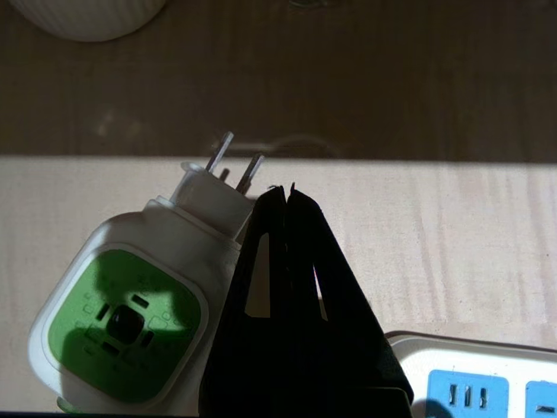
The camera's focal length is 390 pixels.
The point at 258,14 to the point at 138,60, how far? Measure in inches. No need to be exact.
About 3 in.
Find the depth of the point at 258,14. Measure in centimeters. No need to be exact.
About 20 cm.
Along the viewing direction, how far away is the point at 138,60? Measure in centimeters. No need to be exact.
About 19 cm.
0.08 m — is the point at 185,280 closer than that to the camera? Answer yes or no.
No.
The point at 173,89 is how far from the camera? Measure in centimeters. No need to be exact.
About 19 cm.
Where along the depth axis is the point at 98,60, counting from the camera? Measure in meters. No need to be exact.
About 0.19 m.
